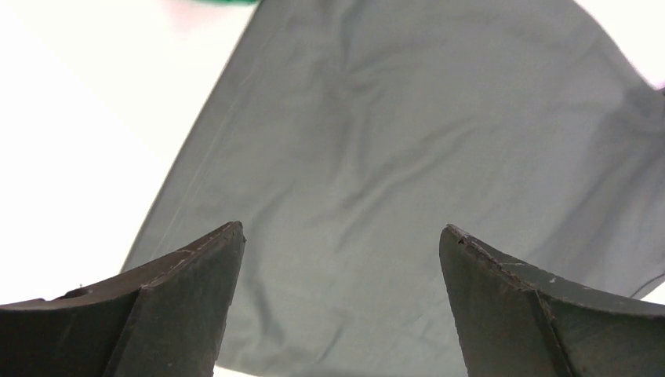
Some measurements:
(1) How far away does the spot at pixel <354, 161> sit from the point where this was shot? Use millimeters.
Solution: The spot at pixel <354, 161> sits about 279 millimeters away.
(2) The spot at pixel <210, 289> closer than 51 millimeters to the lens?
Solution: no
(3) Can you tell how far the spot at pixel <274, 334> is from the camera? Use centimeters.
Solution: It's 30.9 centimeters away.
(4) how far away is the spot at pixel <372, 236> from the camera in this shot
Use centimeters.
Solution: Its depth is about 30.6 centimeters.
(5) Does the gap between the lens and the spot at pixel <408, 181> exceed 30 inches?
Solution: no
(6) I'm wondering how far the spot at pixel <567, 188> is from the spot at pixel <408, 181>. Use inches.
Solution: The distance is about 7.5 inches.
